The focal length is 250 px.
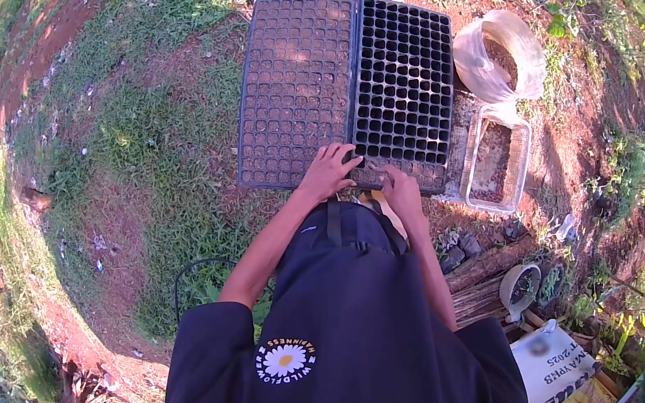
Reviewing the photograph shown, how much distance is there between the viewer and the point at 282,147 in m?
0.61

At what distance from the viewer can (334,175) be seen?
53.6 cm

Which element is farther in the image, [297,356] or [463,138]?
[463,138]

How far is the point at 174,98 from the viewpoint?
1.25m

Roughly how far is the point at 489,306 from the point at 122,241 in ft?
8.96

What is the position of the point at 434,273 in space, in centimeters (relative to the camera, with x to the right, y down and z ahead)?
(20.7, 13.3, 42.2)

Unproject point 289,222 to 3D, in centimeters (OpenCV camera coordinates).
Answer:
(-6.2, 4.0, 48.0)

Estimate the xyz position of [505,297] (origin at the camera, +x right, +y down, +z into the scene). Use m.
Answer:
(1.121, 0.600, 1.173)

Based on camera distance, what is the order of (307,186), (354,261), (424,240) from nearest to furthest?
(354,261) → (424,240) → (307,186)

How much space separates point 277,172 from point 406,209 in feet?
1.06

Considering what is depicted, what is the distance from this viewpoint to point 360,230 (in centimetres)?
43.9

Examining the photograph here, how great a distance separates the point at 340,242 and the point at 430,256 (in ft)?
0.58

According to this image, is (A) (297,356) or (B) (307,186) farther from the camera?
(B) (307,186)

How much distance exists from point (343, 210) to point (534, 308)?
1.87 m

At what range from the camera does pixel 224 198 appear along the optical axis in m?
1.43

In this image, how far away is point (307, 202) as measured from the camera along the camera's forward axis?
1.692ft

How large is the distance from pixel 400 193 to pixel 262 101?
39.4 cm

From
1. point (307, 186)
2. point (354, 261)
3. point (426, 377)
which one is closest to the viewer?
point (426, 377)

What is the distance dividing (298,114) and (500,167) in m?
0.63

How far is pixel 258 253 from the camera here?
42.0 centimetres

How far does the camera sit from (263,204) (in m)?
1.43

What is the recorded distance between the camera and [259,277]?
40.9 cm

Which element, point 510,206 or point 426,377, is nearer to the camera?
point 426,377
